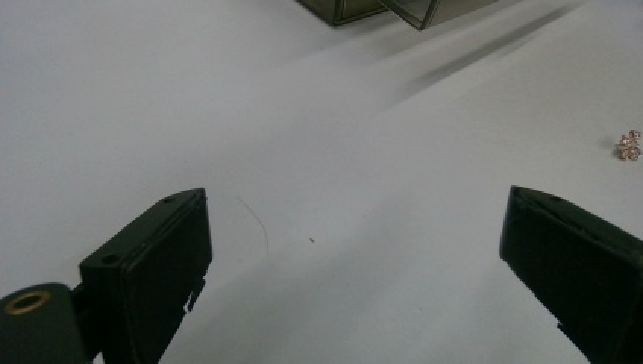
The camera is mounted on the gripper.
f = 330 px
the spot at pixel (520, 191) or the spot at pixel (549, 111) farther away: the spot at pixel (549, 111)
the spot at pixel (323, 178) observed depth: 0.16 metres
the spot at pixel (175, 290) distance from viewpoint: 0.07 metres
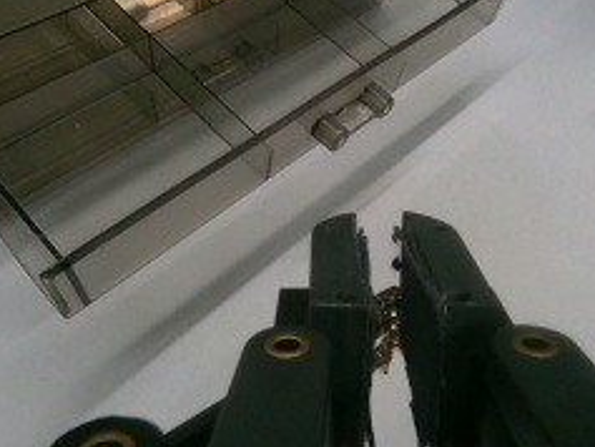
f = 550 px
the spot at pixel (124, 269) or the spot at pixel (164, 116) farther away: the spot at pixel (164, 116)
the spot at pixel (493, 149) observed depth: 0.26 metres
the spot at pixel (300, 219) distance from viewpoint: 0.23 metres
